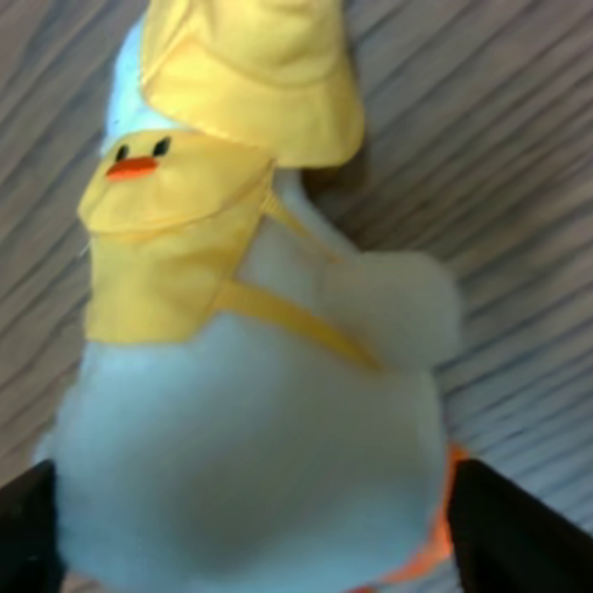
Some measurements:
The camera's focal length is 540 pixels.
What movement along the gripper's own three axes takes its tips to the white plush @ column 246, row 453? Roughly is fine. Reply in plain English.
You'd move 1 millimetre to the left, 10 millimetres up and 2 millimetres back.
